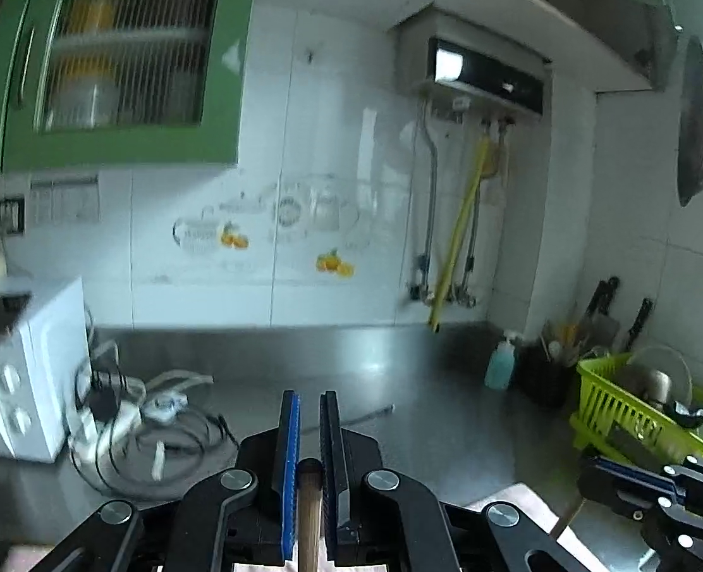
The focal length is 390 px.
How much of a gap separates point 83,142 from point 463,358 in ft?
3.55

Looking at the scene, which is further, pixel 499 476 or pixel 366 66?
pixel 366 66

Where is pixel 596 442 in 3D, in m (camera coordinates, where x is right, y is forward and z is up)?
(0.525, 0.654, -0.316)

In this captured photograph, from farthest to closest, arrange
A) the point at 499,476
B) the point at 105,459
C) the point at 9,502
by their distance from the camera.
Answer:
the point at 499,476
the point at 105,459
the point at 9,502

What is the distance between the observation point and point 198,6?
17.86 inches

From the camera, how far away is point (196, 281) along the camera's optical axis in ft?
2.71

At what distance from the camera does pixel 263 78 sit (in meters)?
0.76

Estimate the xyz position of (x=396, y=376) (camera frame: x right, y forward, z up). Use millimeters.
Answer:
(121, 1005, -237)

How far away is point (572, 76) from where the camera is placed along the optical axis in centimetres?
85.2

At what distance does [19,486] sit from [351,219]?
2.895 feet

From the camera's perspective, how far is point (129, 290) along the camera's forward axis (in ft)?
2.52

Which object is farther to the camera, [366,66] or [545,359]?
[545,359]

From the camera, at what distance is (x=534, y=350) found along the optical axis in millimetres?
986

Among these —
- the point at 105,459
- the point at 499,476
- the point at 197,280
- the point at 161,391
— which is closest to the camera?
the point at 105,459

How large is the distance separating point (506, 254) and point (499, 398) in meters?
0.41

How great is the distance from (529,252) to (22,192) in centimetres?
126.9

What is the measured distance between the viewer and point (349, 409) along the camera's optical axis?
32.03 inches

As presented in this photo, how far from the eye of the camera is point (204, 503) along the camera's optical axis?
0.198ft

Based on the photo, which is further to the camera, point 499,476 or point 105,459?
point 499,476

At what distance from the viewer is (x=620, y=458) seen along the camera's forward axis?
22.97 inches

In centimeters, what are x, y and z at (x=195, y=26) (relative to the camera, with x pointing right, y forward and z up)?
(-22.0, 45.3, 39.1)

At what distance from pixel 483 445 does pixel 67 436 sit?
804mm

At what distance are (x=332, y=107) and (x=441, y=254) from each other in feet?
1.54
